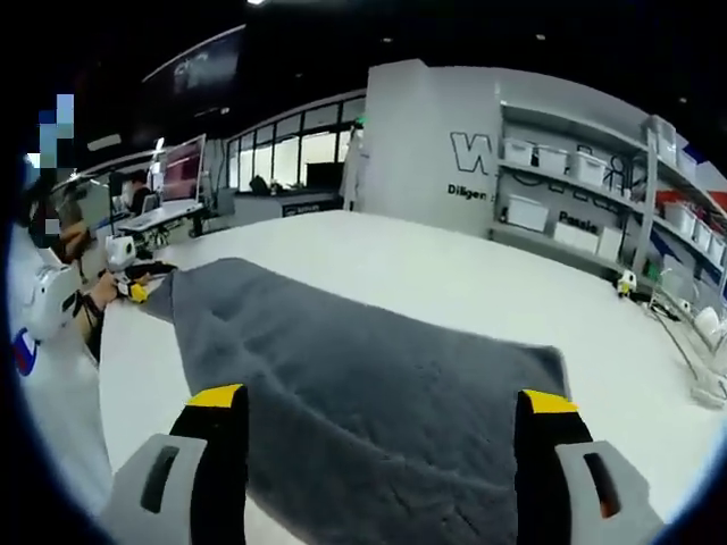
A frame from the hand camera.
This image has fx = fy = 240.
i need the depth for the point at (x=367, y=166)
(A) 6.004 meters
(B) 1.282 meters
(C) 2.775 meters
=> (C) 2.775 meters
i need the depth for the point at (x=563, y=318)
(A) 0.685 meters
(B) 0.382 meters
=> (B) 0.382 meters
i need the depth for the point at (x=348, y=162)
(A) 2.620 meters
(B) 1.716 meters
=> (A) 2.620 meters
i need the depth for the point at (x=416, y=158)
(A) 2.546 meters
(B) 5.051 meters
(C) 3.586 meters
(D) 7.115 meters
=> (A) 2.546 meters
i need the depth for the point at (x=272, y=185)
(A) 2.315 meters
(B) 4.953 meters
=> (A) 2.315 meters
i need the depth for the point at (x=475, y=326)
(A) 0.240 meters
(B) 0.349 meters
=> (B) 0.349 meters
